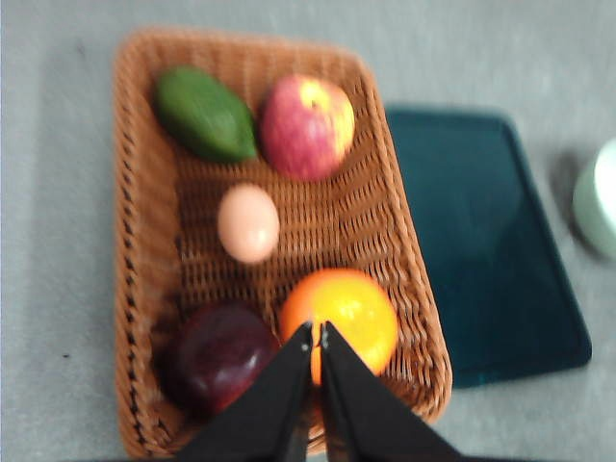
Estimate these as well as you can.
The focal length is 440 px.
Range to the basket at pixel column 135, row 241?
25.5 cm
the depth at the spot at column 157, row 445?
22.2 cm
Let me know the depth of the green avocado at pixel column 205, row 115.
30.5 cm
